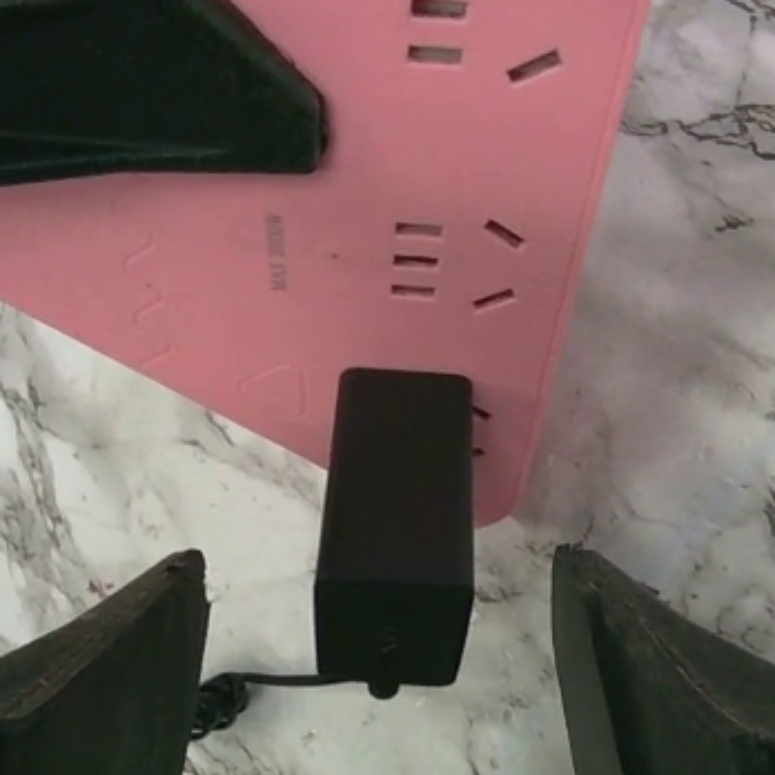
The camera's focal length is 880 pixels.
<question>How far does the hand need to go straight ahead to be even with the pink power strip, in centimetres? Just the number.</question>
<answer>4.0</answer>
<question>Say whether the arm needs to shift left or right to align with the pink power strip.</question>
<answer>right</answer>
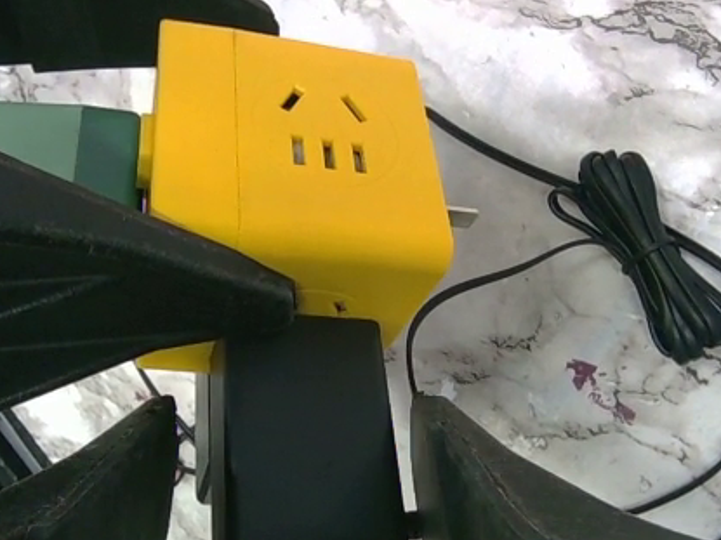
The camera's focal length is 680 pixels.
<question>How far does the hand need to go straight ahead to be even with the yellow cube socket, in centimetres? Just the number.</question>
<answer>3.0</answer>
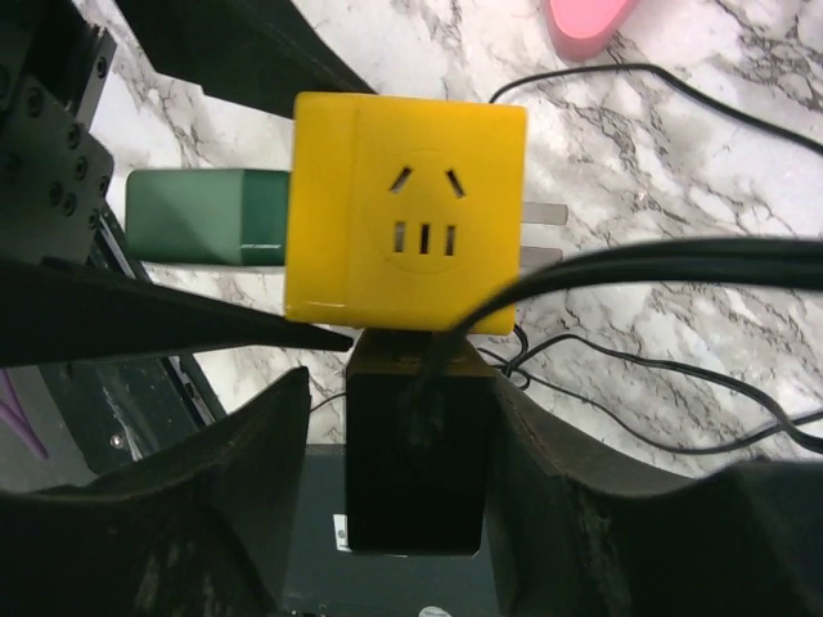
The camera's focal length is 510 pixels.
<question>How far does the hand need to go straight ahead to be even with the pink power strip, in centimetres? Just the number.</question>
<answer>16.4</answer>
